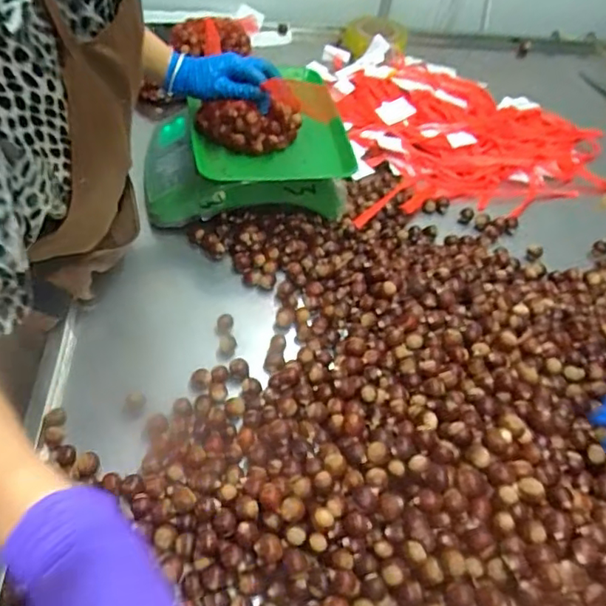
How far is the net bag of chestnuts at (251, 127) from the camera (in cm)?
82.1
